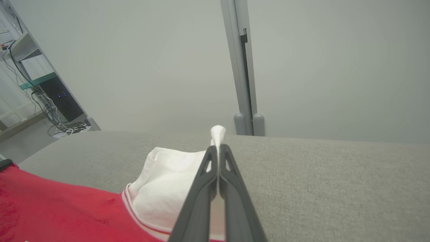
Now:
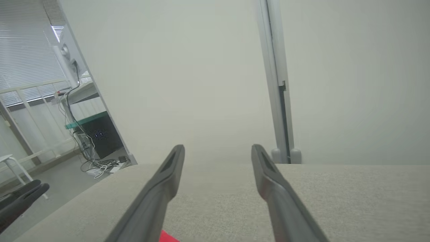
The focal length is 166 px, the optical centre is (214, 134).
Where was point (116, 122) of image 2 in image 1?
[65, 81]
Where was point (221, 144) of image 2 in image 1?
[182, 107]
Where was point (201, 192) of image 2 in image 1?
[117, 172]
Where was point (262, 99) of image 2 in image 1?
[221, 53]
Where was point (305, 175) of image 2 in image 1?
[238, 153]
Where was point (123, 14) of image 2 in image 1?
out of view
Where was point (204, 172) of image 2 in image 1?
[134, 145]
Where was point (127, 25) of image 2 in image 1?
out of view
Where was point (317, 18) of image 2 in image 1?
out of view
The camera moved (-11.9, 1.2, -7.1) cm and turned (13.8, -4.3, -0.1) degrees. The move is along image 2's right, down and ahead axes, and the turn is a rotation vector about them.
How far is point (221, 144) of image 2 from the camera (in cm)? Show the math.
Same point in image 1: (182, 107)
Lens distortion: small
With the camera's turn undone = (182, 107) rotated by (-13.8, 4.3, 0.1) degrees = (195, 147)
Shift in x = 195 - 221 = -26 px
Pixels from centre = 195 - 214 = -19 px
Depth = (focal length * move right - pixels from centre * move ahead) / shift = (166 * (-11.9) - (-19) * (-7.1)) / (-26) = (-1975.4 - 134.9) / (-26) = -2110.3 / (-26) = 81.2 cm
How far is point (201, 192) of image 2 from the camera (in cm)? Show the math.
Same point in image 1: (117, 172)
Lens distortion: small
With the camera's turn undone = (117, 172) rotated by (-13.8, 4.3, 0.1) degrees = (125, 215)
Shift in x = 125 - 201 = -76 px
Pixels from centre = 125 - 214 = -89 px
Depth = (focal length * move right - pixels from centre * move ahead) / shift = (166 * (-11.9) - (-89) * (-7.1)) / (-76) = (-1975.4 - 631.9) / (-76) = -2607.3 / (-76) = 34.3 cm
